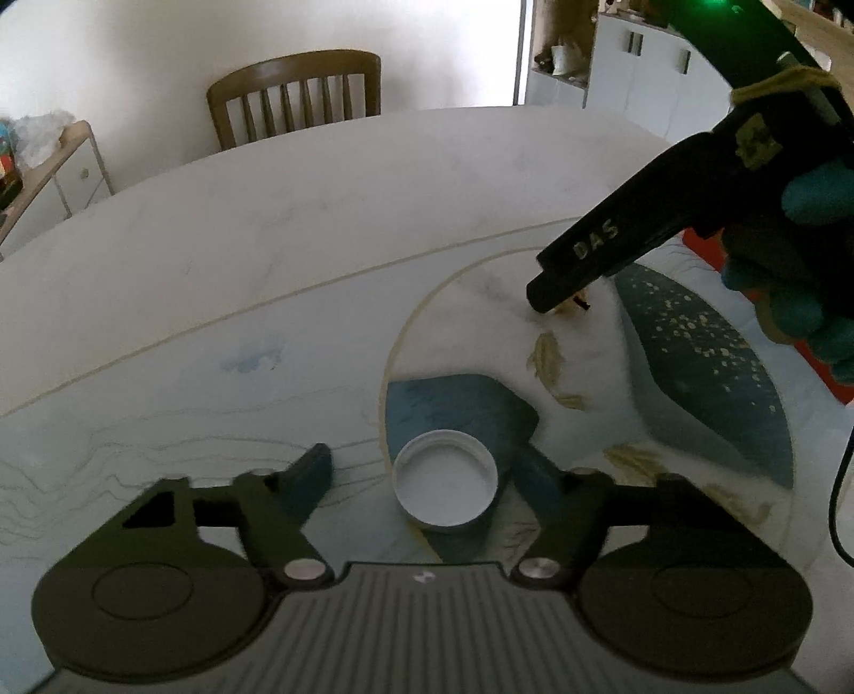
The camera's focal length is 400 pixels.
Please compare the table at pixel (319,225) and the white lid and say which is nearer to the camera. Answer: The white lid
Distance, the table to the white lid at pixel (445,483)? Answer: About 20.9 centimeters
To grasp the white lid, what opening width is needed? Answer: About 4.0 centimeters
